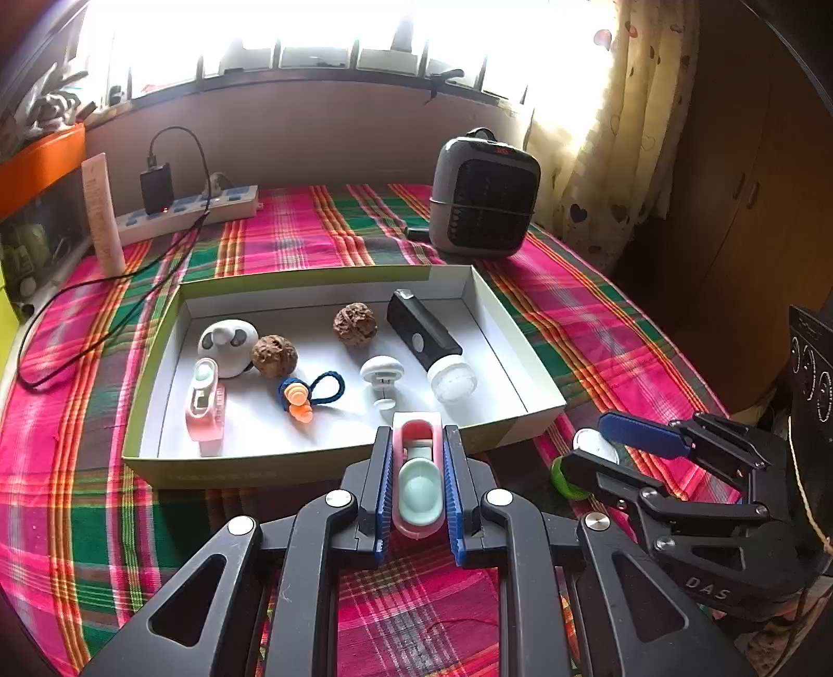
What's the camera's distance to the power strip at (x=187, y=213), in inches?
12.3 in.

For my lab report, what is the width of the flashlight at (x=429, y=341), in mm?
28 mm.

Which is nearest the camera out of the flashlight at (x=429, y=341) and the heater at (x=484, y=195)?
The flashlight.

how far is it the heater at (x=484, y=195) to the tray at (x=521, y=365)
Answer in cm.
19.1 cm.

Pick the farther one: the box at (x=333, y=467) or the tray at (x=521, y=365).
The tray.

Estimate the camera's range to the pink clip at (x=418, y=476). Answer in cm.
10.4 cm.

